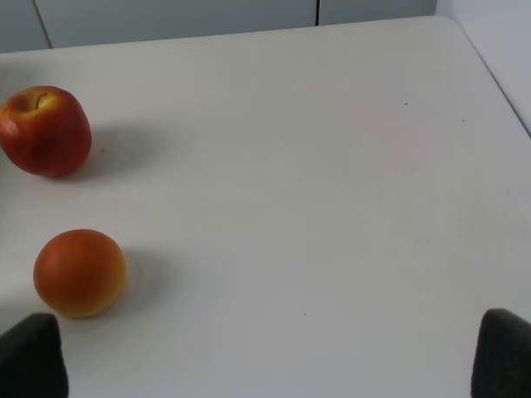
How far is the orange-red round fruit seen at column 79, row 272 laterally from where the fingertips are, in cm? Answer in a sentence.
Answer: The lateral move that lines the hand up with the orange-red round fruit seen at column 79, row 272 is 12.1 cm to the left.
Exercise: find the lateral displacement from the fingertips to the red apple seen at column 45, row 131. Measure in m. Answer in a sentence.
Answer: The left/right displacement of the red apple seen at column 45, row 131 relative to the tool tip is 0.175 m to the left.
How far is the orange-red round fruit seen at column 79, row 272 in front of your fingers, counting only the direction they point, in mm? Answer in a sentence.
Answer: The forward distance from the fingertips along the approach axis to the orange-red round fruit seen at column 79, row 272 is 240 mm.
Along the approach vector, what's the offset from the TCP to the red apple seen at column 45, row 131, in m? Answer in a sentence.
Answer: For the fingertips to be even with the red apple seen at column 45, row 131, the arm must advance 0.366 m.
